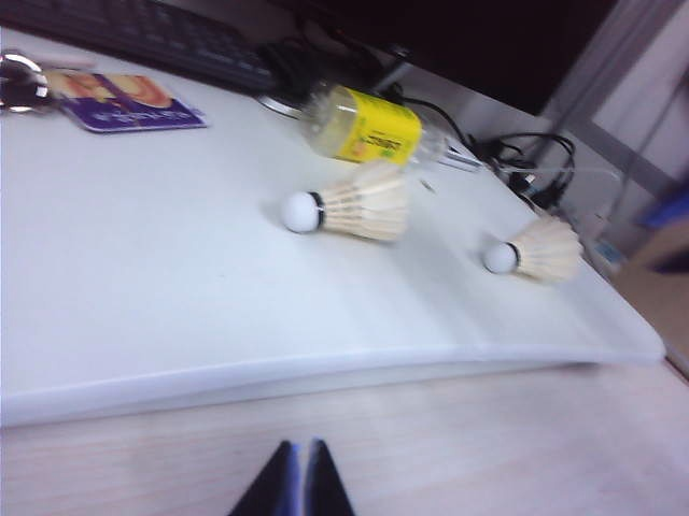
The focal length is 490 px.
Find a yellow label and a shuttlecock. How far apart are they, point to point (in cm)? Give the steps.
Yellow label: at (385, 129), depth ≈ 46.5 cm
Shuttlecock: at (544, 252), depth ≈ 46.0 cm
Gap across the image ≈ 18.9 cm
Depth gap = 46.5 - 46.0 = 0.5 cm
Total distance = √(gap across the image² + depth gap²) = √(18.9² + 0.5²) = 18.9 cm
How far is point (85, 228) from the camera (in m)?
0.247
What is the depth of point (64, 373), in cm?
18.6
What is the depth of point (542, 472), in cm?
35.9
